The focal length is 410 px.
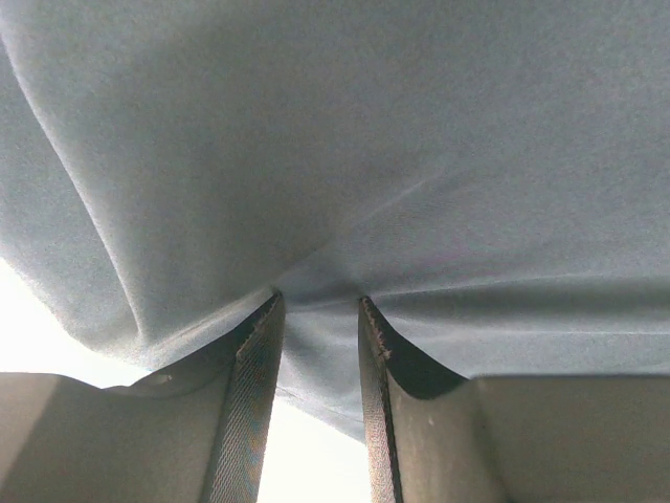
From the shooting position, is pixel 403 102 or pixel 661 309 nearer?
pixel 403 102

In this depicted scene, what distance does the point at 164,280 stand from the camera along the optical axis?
0.449 ft

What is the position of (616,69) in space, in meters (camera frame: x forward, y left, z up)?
(0.083, -0.058, 0.038)

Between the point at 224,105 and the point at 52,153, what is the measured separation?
0.170 ft

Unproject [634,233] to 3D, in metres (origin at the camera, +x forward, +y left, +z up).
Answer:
(0.108, -0.080, 0.005)

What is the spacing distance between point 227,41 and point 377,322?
78mm

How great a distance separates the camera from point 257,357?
0.322 ft

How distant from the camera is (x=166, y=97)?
0.10 m

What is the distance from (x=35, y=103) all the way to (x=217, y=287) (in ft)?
0.24

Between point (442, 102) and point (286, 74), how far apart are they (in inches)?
1.39

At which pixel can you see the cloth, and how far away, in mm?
(345, 157), 103 mm

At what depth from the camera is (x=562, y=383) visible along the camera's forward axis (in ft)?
0.11

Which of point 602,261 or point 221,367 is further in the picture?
point 602,261

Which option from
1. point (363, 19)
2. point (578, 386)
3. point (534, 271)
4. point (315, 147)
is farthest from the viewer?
point (534, 271)

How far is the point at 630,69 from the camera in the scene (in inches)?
3.26

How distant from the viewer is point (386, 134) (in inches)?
3.87

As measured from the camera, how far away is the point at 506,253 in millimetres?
116

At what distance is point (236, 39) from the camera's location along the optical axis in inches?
3.37
